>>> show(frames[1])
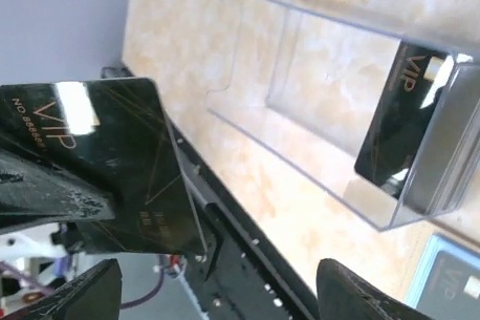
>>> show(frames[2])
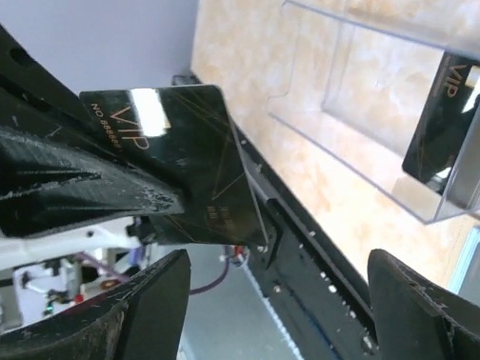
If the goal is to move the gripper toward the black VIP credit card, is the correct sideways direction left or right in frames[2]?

Right

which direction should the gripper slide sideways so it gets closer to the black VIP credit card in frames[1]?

Right

